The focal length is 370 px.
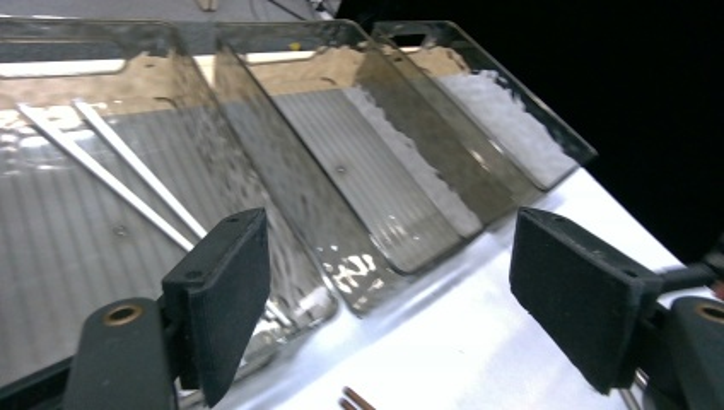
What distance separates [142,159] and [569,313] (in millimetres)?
306

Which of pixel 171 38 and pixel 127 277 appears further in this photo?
pixel 171 38

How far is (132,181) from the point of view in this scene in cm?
27.4

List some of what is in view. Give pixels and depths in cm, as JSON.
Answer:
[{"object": "white chopsticks", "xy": [110, 176], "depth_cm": 26.7}]

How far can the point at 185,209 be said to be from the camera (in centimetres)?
27.6

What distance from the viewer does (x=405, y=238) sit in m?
0.34

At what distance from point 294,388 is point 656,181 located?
105.4 cm

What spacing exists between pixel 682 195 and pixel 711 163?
92 millimetres

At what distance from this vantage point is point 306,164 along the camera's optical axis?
10.40 inches

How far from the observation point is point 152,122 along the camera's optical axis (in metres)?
0.31

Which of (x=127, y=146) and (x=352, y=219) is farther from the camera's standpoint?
(x=127, y=146)

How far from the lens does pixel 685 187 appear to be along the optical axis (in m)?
0.89

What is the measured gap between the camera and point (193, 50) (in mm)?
307

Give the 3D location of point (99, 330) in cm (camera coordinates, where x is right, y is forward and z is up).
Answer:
(-4.2, 6.0, -2.0)

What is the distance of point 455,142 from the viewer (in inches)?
13.53

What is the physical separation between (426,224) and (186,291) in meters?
0.31

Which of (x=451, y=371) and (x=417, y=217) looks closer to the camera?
(x=451, y=371)

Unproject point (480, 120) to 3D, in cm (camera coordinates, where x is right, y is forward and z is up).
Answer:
(16.7, 51.9, 12.0)
